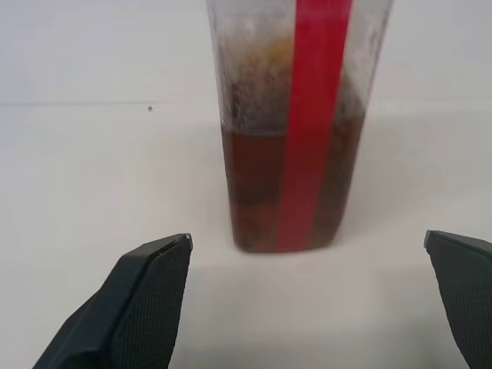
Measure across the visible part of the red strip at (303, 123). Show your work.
Physical span: about 1.3 cm
Endpoints: (288, 122), (332, 126)
Apparent span = sqrt((332 - 288)^2 + (126 - 122)^2) = 44 px
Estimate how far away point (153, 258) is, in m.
0.077
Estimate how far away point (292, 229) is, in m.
0.126
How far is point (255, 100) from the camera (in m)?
0.097
